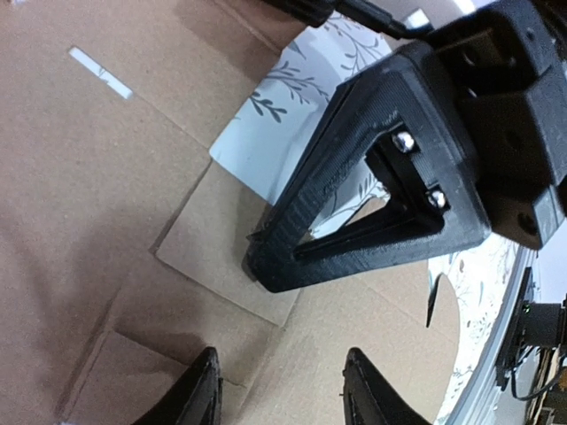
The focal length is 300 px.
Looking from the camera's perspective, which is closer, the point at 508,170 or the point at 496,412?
the point at 508,170

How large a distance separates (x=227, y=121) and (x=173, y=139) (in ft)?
0.08

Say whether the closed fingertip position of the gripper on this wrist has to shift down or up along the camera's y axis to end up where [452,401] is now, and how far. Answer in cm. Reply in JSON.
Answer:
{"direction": "down", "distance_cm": 11.6}

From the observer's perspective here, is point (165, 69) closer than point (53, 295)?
No

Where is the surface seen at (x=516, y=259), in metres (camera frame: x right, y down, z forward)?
(0.323, 0.072, 0.325)

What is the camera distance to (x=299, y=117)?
132 millimetres

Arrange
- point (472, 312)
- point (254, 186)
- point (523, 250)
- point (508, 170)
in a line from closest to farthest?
point (508, 170)
point (254, 186)
point (472, 312)
point (523, 250)

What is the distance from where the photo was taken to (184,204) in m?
0.10

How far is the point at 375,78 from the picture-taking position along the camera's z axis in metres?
0.07

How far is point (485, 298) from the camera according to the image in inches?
9.45

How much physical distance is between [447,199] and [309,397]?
103 mm

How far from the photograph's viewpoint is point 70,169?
0.08m

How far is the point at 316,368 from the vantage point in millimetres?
122

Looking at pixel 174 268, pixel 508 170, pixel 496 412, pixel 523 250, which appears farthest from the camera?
pixel 523 250

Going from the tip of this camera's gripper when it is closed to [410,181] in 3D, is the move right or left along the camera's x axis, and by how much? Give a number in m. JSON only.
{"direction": "right", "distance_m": 0.039}

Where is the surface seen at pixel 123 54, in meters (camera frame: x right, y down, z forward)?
(-0.058, -0.056, 0.091)

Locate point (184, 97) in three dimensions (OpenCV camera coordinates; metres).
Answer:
(-0.036, -0.041, 0.103)

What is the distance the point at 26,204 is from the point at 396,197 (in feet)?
0.41

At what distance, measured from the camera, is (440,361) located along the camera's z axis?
0.591 feet

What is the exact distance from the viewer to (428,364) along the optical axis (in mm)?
171

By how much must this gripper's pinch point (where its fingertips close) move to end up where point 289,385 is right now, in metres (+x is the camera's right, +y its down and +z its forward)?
(0.003, 0.023, 0.021)

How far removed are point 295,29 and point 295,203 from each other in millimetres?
103

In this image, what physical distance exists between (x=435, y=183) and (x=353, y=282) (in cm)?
7.3

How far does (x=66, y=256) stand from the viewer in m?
0.08

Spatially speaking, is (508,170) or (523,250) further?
(523,250)

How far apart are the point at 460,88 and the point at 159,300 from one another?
0.11 metres

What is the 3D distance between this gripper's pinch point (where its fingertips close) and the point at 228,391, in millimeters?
27
